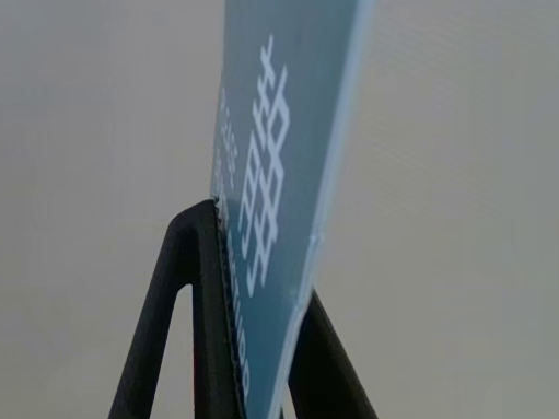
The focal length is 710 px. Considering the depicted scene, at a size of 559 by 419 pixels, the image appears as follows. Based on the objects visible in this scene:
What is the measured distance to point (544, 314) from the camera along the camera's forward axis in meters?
0.213

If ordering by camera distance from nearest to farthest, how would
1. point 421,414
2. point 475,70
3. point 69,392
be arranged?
point 475,70 → point 421,414 → point 69,392

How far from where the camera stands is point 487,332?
223 mm

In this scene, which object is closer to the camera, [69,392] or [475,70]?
[475,70]

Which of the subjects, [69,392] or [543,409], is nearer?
[543,409]

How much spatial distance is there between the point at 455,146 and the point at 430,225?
0.026 m

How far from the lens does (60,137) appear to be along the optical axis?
0.827 ft

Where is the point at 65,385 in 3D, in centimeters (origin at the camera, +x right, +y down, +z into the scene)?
(-10.4, 8.6, 32.8)

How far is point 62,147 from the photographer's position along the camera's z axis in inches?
10.02

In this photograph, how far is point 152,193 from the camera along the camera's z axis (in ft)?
0.817

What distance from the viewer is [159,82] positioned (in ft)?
0.740

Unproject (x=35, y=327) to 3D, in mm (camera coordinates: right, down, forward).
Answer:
(-114, 55, 313)

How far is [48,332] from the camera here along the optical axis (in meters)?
0.311

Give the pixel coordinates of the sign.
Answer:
[282,120]

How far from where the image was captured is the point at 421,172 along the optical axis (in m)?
0.213

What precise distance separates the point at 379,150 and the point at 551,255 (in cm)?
5.5

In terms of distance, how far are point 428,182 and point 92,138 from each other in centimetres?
11.5

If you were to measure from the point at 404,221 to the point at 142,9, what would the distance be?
10.2 centimetres
